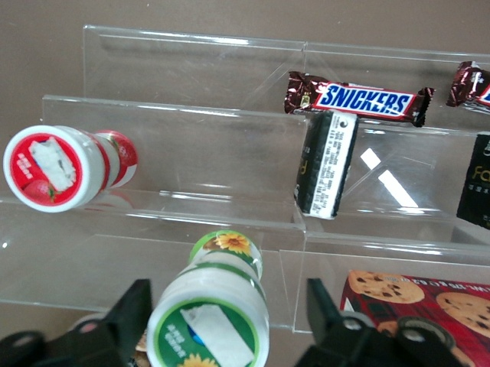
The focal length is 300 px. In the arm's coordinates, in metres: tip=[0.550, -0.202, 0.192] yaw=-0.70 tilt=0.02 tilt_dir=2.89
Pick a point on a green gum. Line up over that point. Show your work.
Green gum: at (210, 313)
Spot straight below the gripper: (230, 285)
Gap right in the image ≈ -0.005 m
Gap up in the image ≈ 0.004 m
Image right, in the arm's axes = (cos(yaw), sin(yaw)) = (cos(-0.70), sin(-0.70)) = (0.765, -0.644)
Image up, in the arm's axes = (-sin(yaw), cos(yaw)) = (0.644, 0.765)
Move = gap right * image right + gap up * image up = -0.005 * (0.765, -0.644) + 0.004 * (0.644, 0.765) = (-0.001, 0.006) m
New position = tip + move = (0.550, -0.202) + (-0.001, 0.006) = (0.549, -0.196) m
Length of the move = sqrt((-0.001)^2 + 0.006^2) = 0.006 m
Lined up already (within 0.02 m)? 0.006 < 0.02, so yes
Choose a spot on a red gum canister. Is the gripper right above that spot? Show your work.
Red gum canister: at (57, 167)
Spot straight below the gripper: (230, 285)
Gap right in the image ≈ -0.105 m
Gap up in the image ≈ 0.062 m
Image right, in the arm's axes = (cos(yaw), sin(yaw)) = (cos(-0.70), sin(-0.70)) = (0.765, -0.644)
Image up, in the arm's axes = (-sin(yaw), cos(yaw)) = (0.644, 0.765)
Move = gap right * image right + gap up * image up = -0.105 * (0.765, -0.644) + 0.062 * (0.644, 0.765) = (-0.040, 0.115) m
New position = tip + move = (0.550, -0.202) + (-0.040, 0.115) = (0.510, -0.087) m
Length of the move = sqrt((-0.040)^2 + 0.115^2) = 0.122 m
Lined up (within 0.02 m)? 0.122 >= 0.02, so no
